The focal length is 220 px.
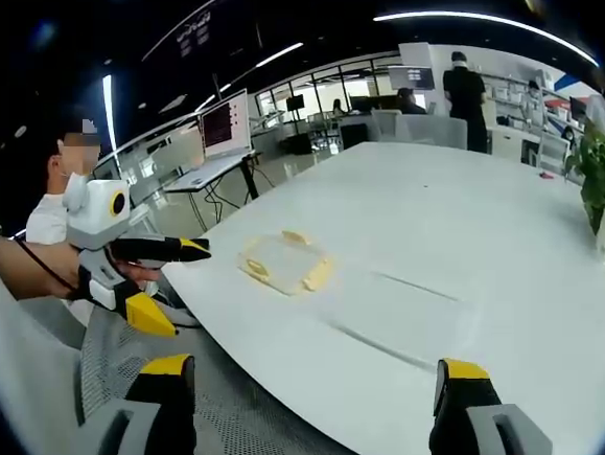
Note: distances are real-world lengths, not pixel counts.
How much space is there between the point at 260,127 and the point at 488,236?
561.7 centimetres

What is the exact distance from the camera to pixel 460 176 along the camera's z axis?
1.817 feet

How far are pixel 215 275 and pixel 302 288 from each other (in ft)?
0.653

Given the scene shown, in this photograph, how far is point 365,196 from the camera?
555mm

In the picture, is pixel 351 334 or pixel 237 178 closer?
pixel 351 334

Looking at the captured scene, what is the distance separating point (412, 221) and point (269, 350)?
359mm

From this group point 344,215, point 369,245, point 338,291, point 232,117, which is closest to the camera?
point 338,291

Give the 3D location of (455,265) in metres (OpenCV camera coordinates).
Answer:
(0.240, 0.053, 0.283)

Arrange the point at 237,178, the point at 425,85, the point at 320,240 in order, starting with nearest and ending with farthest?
1. the point at 320,240
2. the point at 425,85
3. the point at 237,178

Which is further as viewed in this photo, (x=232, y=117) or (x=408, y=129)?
(x=408, y=129)

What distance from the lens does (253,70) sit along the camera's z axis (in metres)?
4.602

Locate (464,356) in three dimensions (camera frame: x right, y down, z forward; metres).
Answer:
(0.182, 0.138, 0.165)

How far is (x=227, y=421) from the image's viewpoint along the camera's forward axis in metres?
0.149

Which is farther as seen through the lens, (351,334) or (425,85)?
(425,85)

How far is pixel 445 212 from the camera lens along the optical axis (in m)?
0.408

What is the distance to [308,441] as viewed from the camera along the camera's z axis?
5.74 inches

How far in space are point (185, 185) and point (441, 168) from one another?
87.2 centimetres

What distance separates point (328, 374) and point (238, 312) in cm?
17.7

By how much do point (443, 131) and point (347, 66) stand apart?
494.7cm

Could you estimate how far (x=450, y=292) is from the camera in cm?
24.5

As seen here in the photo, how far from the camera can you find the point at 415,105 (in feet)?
6.135

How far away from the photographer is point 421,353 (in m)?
0.190

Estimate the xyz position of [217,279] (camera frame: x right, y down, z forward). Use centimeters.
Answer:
(-16.9, 10.0, 40.6)
